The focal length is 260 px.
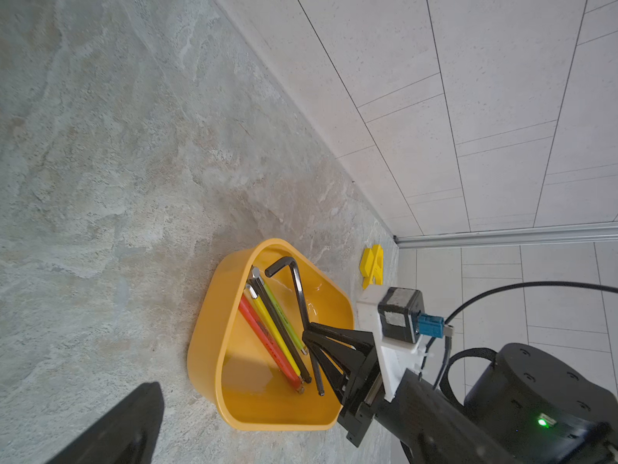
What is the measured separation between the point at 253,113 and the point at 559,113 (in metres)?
0.45

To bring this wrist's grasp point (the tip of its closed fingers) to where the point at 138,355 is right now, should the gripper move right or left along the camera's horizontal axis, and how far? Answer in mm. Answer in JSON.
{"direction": "left", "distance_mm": 132}

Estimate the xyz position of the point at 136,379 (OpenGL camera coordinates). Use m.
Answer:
(-0.142, -0.114, -0.195)

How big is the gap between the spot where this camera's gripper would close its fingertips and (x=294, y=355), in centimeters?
28.1

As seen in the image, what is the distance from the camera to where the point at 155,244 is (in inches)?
8.61

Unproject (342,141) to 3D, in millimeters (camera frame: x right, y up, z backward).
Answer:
(62, 167, -530)

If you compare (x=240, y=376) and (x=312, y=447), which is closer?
(x=240, y=376)

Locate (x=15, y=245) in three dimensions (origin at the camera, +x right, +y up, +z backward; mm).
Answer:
(-185, -7, -144)

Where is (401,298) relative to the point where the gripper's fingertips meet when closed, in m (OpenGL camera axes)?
(0.090, -0.001, -0.142)

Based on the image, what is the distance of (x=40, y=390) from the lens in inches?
5.77

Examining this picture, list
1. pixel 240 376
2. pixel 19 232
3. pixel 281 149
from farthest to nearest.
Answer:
1. pixel 281 149
2. pixel 240 376
3. pixel 19 232

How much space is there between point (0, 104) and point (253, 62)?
0.27 metres

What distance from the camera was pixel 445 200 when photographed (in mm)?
677

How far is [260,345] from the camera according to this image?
1.029ft

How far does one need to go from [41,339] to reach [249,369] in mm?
199

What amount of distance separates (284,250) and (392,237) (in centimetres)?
67.2

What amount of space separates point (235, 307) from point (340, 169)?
40.3cm

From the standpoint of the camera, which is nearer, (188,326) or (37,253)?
(37,253)

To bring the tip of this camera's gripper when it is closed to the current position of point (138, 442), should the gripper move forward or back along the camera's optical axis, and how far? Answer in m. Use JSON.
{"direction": "back", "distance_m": 0.022}

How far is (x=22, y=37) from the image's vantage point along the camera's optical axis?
15.7cm

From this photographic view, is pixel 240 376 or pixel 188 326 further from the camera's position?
pixel 240 376

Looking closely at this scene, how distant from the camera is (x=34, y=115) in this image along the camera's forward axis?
0.520 ft

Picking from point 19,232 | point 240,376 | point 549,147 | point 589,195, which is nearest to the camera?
point 19,232

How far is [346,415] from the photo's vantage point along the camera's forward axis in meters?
0.27

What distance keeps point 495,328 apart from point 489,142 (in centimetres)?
49.3

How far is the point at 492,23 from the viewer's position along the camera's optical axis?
0.33 m

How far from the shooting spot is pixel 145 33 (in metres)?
0.23
